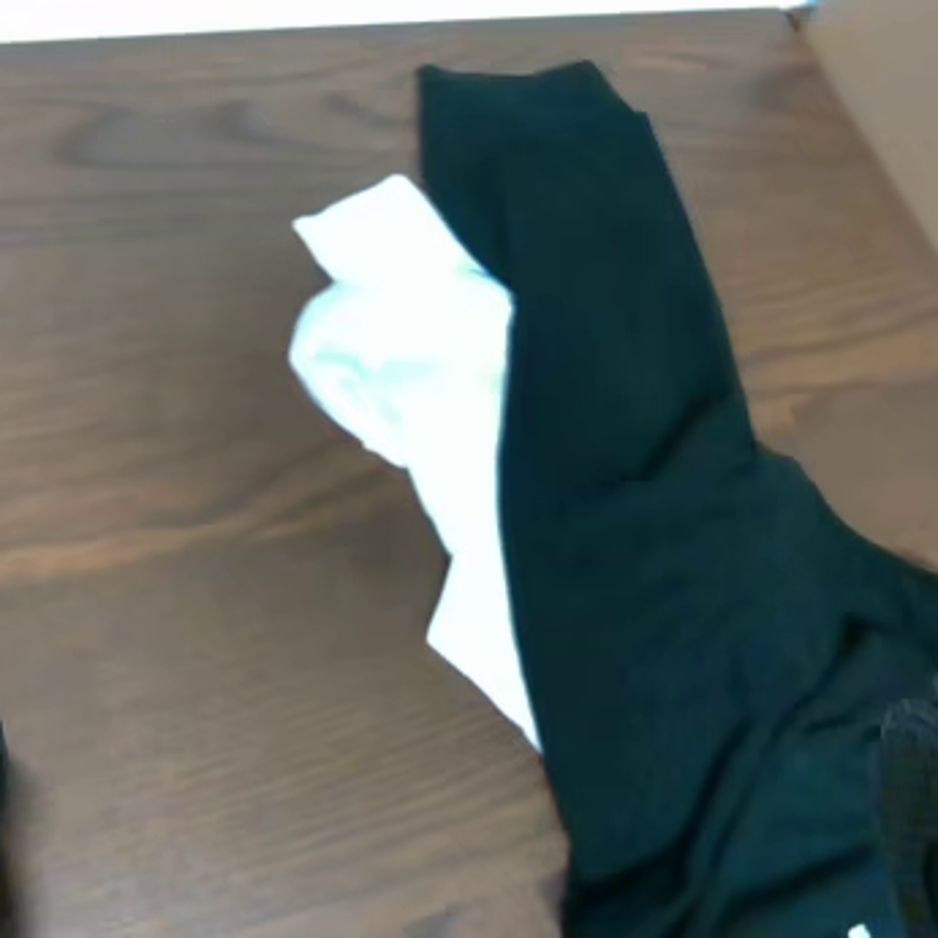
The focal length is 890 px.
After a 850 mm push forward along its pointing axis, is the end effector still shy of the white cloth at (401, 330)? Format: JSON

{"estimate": false}

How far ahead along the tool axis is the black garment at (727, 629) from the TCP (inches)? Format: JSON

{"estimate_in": 9.9}

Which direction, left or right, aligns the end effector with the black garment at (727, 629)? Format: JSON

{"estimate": "right"}

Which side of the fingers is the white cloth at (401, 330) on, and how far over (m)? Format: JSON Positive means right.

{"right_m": -0.022}

